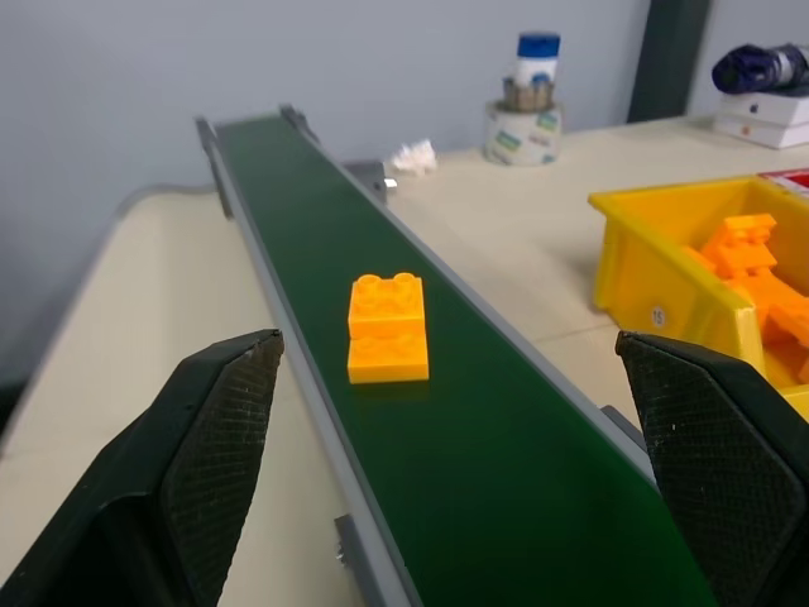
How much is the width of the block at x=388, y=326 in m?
0.029 m

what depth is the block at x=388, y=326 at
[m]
0.186 m

